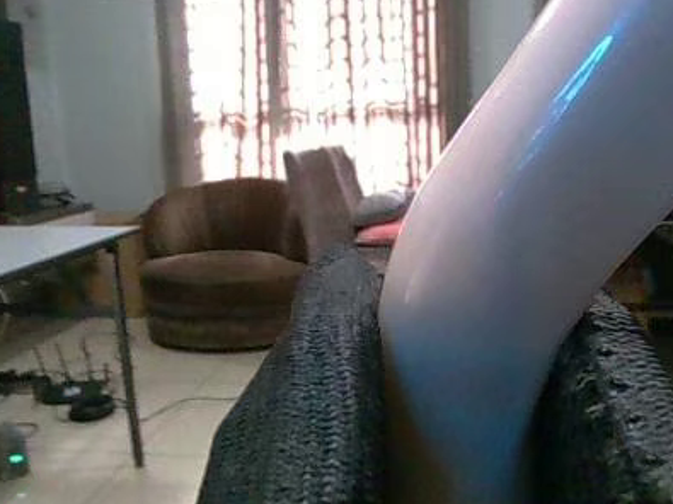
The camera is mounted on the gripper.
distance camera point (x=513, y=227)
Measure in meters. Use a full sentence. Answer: The estimated depth of point (x=513, y=227) from the camera is 0.069 meters.
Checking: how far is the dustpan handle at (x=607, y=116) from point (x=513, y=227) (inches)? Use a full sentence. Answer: The dustpan handle at (x=607, y=116) and point (x=513, y=227) are 0.6 inches apart.
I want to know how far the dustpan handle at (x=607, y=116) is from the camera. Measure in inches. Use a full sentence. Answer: In camera coordinates, the dustpan handle at (x=607, y=116) has a depth of 2.6 inches.
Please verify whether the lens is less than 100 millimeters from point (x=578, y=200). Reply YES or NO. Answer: YES
